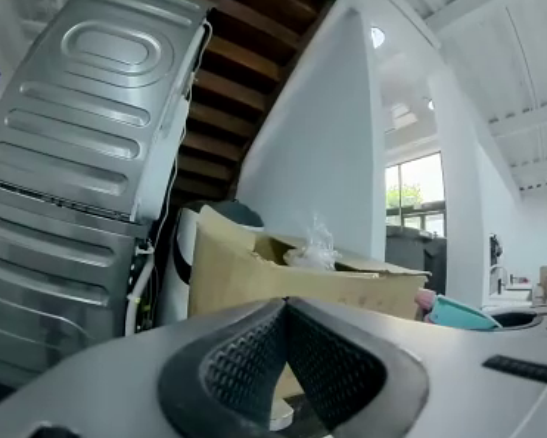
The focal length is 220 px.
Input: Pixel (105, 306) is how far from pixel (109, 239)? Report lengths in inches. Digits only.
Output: 6.3
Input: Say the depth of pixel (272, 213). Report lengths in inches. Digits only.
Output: 62.5
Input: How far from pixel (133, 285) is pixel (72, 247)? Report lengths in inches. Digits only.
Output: 6.8
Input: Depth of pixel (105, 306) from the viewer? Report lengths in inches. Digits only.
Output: 17.6
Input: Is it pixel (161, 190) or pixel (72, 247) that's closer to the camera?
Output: pixel (72, 247)
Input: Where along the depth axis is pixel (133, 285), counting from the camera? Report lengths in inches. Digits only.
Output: 20.0
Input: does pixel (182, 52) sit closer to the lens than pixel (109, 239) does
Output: no
